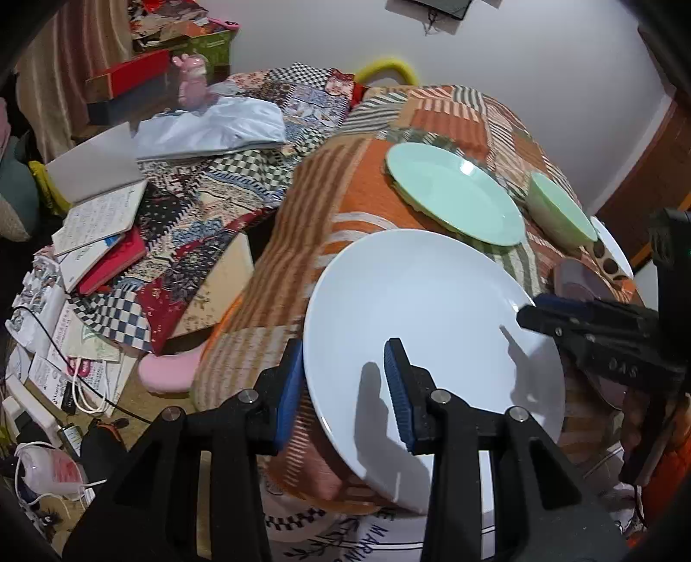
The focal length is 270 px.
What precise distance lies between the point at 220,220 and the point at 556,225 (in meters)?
0.532

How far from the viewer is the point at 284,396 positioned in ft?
0.261

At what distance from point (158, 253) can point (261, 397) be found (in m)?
0.422

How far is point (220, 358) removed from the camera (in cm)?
20.3

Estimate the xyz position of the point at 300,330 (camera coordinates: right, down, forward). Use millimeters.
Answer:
(-28, 31, 158)

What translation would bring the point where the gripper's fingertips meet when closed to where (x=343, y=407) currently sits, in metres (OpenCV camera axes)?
(-0.001, 0.020, -0.027)

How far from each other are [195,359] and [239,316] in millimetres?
113

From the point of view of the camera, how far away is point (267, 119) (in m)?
0.563

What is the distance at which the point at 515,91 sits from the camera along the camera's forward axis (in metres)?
1.090

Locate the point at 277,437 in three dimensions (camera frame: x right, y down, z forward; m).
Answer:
(-0.020, 0.046, 0.065)

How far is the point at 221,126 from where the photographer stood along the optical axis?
469 mm

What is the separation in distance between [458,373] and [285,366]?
0.108 m

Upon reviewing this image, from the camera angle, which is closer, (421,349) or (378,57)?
(421,349)

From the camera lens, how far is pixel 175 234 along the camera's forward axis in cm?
39.3

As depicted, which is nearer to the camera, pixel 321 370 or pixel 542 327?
pixel 321 370

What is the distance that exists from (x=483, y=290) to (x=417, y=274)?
0.061 metres

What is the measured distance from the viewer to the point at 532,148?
539mm

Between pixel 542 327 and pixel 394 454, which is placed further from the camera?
pixel 542 327

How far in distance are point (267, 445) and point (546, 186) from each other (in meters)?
0.480

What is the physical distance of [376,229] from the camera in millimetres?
202

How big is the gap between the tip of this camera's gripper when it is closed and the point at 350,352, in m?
0.004

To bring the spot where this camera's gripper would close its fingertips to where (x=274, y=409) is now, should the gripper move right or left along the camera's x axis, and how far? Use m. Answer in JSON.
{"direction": "left", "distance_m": 0.022}

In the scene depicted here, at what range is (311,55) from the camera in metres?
1.129

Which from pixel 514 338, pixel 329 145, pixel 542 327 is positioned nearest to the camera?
pixel 542 327

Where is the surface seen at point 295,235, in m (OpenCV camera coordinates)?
(-0.051, -0.043, 0.260)

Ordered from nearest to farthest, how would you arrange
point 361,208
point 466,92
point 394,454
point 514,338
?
point 394,454
point 514,338
point 361,208
point 466,92

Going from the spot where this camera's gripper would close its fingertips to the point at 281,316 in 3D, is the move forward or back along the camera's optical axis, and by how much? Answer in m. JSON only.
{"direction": "forward", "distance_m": 0.049}
